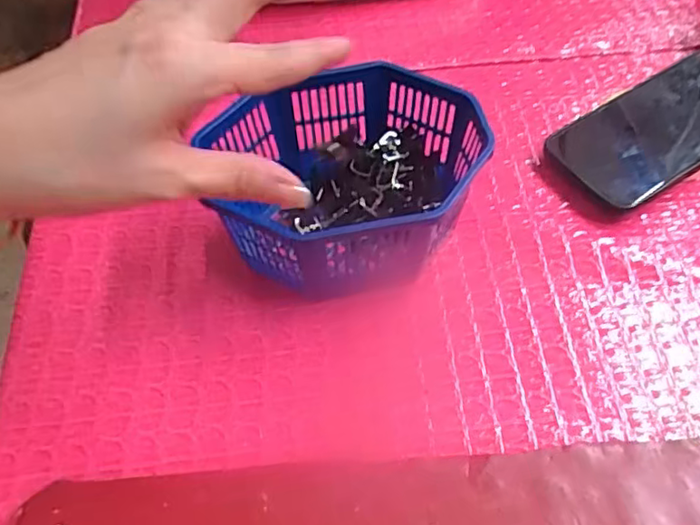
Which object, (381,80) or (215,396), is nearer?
(215,396)

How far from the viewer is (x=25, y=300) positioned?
1.197ft

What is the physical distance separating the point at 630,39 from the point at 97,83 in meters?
0.435

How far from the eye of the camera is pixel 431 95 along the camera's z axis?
0.349 metres

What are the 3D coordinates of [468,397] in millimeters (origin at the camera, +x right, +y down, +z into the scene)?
(62, 70, 316)

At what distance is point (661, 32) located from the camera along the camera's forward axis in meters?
0.482

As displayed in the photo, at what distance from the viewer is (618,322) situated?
1.106 ft

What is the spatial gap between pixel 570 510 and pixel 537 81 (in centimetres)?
31.6

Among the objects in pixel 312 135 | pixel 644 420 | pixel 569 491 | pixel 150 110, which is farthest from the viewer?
pixel 312 135

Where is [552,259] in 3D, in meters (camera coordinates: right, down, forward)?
(0.122, -0.002, 0.363)

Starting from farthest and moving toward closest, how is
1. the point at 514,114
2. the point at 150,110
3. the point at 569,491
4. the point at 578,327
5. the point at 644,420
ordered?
the point at 514,114
the point at 578,327
the point at 644,420
the point at 569,491
the point at 150,110

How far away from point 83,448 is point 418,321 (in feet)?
0.592

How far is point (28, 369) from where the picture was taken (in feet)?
1.115

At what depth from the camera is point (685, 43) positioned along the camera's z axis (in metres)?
0.476

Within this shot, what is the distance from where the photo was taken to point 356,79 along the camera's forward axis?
0.359 meters

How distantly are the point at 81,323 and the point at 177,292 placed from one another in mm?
53

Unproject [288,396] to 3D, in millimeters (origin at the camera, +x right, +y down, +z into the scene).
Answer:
(-31, 69, 321)

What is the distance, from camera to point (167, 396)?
1.068 ft

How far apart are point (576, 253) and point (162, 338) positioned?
0.803ft

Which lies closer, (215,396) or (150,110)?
(150,110)

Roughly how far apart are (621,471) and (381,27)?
1.269 ft

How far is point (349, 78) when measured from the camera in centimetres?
35.6

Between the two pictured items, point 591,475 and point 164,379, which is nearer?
point 591,475
